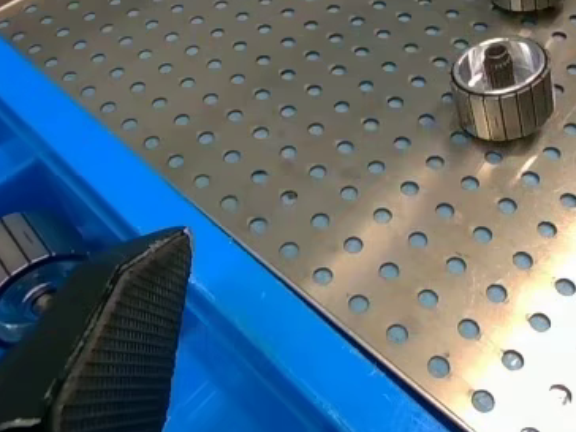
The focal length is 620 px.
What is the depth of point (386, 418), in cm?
10.7
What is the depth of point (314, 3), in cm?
31.4
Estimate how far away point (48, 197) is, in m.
0.177
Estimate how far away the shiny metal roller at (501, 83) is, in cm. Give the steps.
Physical span ≈ 4.0 cm
Edge pixels: (496, 38), (509, 140)
Apparent span = √((509 − 496)² + (140 − 38)²) = 103 px
Depth = focal length × physical span ÷ apparent span = 620 × 4.0 ÷ 103 = 24.1 cm
